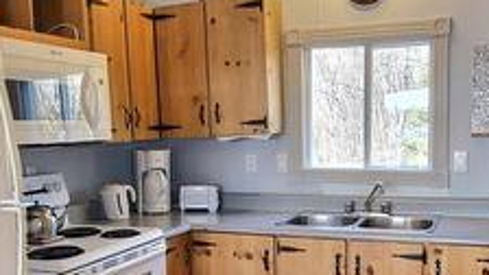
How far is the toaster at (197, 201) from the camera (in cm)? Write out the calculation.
Edges: (178, 199), (221, 199)
Real span ≈ 26.2 cm
Span in the image = 221 - 178 = 43 px
Focal length ≈ 620 px
Distance = focal length · real span / span in the image = 620 · 26.2 / 43 = 377.8 cm
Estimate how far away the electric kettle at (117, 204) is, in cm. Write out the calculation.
Edges: (117, 183), (117, 220)
Real span ≈ 21.1 cm
Span in the image = 220 - 183 = 37 px
Distance = focal length · real span / span in the image = 620 · 21.1 / 37 = 353.6 cm
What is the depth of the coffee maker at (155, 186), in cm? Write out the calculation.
Edges: (152, 148), (154, 214)
Real span ≈ 40.0 cm
Span in the image = √((154 - 152)² + (214 - 148)²) = 66 px
Distance = focal length · real span / span in the image = 620 · 40.0 / 66 = 375.8 cm
